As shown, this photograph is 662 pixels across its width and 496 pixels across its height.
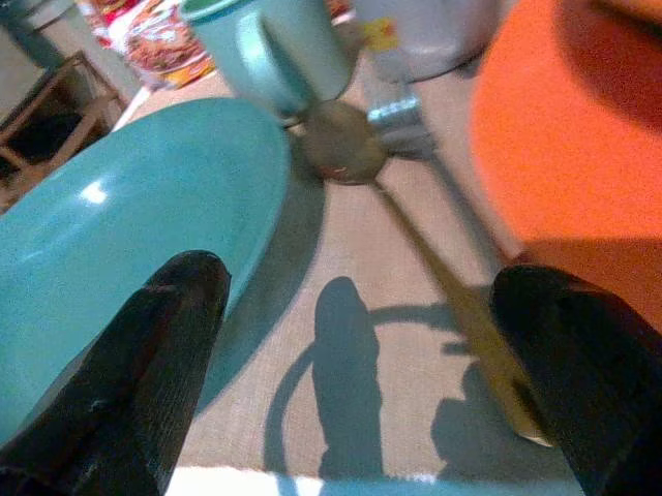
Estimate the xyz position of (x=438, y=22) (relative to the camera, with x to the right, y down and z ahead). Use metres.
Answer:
(0.046, -0.095, 0.180)

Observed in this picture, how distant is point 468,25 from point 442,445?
0.169 metres

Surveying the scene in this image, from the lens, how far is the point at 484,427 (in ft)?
0.359

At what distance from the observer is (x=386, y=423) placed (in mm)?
122

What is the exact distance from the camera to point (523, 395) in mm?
109

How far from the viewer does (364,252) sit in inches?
6.42

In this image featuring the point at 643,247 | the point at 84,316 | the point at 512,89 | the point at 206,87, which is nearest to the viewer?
the point at 643,247

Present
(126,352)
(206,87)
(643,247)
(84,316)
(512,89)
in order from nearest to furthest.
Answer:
(126,352), (643,247), (512,89), (84,316), (206,87)

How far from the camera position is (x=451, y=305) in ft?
0.435

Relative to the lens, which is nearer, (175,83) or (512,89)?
(512,89)

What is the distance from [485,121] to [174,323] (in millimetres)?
132

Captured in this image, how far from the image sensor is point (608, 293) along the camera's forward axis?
75mm

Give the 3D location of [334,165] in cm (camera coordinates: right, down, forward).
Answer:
(0.2, -3.7, 19.9)

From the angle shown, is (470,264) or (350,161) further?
(350,161)

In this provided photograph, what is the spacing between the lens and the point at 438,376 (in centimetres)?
12.2

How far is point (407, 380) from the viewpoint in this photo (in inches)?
4.96

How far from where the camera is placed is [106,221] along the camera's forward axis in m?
0.252

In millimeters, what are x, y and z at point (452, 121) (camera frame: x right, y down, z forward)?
(53, -53, 181)

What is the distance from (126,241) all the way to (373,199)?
0.144 meters

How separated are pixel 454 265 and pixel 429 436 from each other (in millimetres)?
54

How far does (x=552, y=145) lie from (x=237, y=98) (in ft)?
0.503

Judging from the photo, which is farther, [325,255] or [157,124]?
[157,124]

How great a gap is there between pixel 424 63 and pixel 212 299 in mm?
158
